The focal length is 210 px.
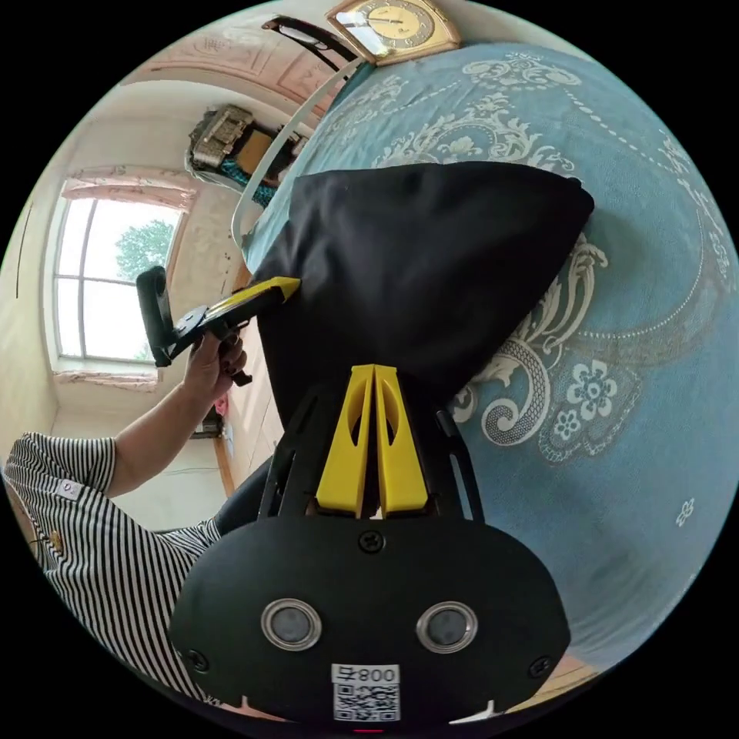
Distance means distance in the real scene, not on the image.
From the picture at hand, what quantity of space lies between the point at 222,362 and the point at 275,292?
116 millimetres

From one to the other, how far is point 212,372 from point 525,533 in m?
0.353

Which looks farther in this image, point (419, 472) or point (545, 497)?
point (545, 497)

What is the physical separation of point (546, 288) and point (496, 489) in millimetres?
150

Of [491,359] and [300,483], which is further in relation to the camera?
[491,359]

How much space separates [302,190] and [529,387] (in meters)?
0.396

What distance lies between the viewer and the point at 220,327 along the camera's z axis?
0.624 ft

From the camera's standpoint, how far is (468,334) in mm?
138

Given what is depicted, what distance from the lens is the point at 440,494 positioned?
0.060m

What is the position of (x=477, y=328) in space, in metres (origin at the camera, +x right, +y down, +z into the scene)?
(0.072, -0.032, 0.135)

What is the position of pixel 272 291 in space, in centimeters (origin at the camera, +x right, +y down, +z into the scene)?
(-10.6, -9.0, 20.7)

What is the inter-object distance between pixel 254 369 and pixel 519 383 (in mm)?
2261

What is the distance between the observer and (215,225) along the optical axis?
1.740 metres

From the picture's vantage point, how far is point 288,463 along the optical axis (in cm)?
7.0

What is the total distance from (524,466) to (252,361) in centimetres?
233.0

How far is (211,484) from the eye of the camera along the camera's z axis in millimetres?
2481

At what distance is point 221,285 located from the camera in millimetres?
2320

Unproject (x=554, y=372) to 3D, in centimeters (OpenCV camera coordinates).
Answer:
(12.1, -0.1, 11.2)

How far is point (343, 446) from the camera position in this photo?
75 millimetres

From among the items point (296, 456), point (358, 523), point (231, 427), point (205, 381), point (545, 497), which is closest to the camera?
point (358, 523)

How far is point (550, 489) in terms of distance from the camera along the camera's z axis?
0.104 meters

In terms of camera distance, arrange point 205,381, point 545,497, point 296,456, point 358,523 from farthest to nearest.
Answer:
point 205,381 → point 545,497 → point 296,456 → point 358,523
